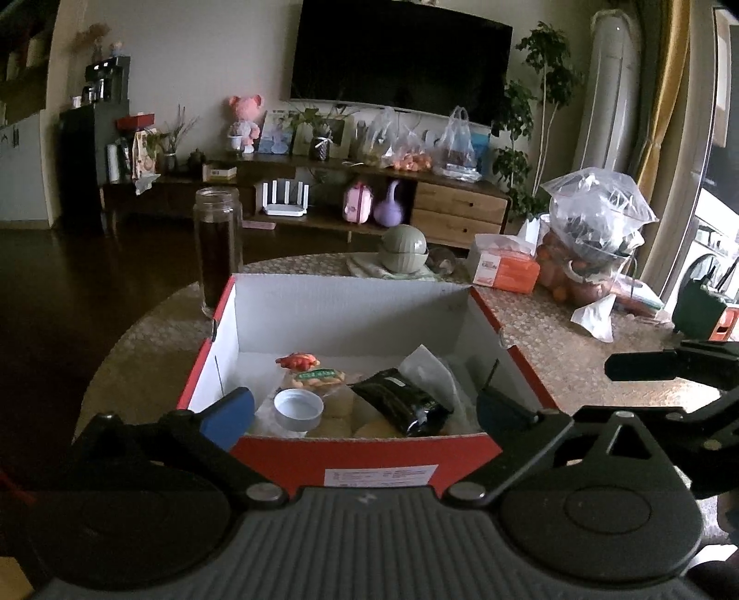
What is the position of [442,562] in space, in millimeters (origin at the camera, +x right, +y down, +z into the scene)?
(12, 39, 41)

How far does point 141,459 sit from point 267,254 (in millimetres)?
1805

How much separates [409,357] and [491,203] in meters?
1.585

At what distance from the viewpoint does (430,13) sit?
4.427ft

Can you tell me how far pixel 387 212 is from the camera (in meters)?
1.768

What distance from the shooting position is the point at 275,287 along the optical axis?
36.4 centimetres

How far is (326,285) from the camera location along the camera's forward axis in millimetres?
371

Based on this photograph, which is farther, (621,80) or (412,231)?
(621,80)

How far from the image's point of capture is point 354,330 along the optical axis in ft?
1.323

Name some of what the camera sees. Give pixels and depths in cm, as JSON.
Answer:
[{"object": "open cardboard box", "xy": [365, 455], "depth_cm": 20.5}, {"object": "rectangular tissue box", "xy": [506, 273], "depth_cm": 62.2}]

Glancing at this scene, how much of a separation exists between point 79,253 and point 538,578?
246.8cm

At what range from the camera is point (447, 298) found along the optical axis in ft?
1.297

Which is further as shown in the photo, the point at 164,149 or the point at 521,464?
the point at 164,149

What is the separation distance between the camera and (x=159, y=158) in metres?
1.810

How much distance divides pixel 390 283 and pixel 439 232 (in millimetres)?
1475

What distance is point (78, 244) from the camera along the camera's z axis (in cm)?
170.4

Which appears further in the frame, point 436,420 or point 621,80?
point 621,80

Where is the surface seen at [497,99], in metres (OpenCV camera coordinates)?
(0.710, -1.133, 1.537)
